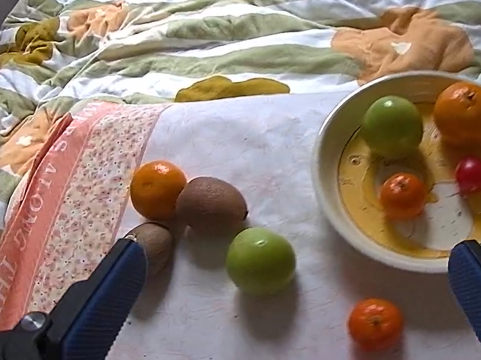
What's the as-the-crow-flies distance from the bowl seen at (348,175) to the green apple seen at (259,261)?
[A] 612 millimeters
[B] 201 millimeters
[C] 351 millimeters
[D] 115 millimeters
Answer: D
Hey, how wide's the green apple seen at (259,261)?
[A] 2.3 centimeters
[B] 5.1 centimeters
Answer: B
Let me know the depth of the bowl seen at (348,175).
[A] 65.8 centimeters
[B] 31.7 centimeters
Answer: B
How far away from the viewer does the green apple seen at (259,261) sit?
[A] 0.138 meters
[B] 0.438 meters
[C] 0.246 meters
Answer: C
